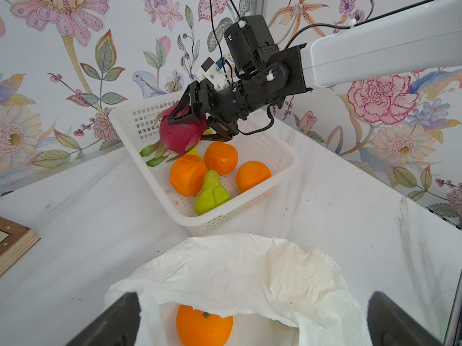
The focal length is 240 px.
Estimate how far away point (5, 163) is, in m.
0.47
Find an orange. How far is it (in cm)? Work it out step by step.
Location: (204, 330)
Edge pixels: (176, 327), (227, 339)
Span in pixels = sqrt((227 - 176)^2 + (339 - 327)^2) = 52 px
Physical span ≈ 6.9 cm
Depth = focal length * physical span / span in pixels = 240 * 6.9 / 52 = 31.8 cm
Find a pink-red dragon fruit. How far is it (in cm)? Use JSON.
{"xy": [179, 137], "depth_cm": 44.9}
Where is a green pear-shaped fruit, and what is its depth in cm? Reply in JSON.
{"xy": [214, 195], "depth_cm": 41.7}
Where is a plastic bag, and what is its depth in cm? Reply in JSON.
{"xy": [235, 273], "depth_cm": 28.3}
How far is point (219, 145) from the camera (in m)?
0.53
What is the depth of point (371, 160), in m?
0.67
